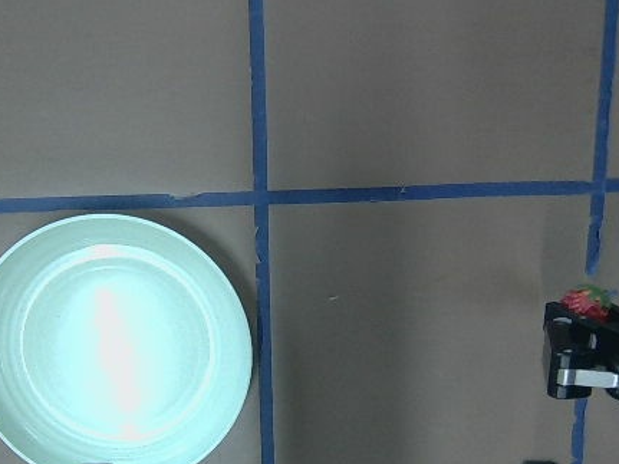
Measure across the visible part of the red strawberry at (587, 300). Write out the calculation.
Real size ≈ 2.8 cm
Edges: (568, 293), (609, 308)
Size in pixels = sqrt((609 - 568)^2 + (308 - 293)^2) = 44 px
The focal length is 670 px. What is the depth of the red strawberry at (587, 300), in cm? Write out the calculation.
Distance from the camera = focal length * real size / size in pixels = 670 * 2.8 / 44 = 42.6 cm
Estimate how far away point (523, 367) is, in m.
0.501
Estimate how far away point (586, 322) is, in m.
0.390
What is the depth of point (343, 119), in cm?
46.1
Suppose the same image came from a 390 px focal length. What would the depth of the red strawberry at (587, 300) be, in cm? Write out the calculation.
Distance from the camera = focal length * real size / size in pixels = 390 * 2.8 / 44 = 24.8 cm
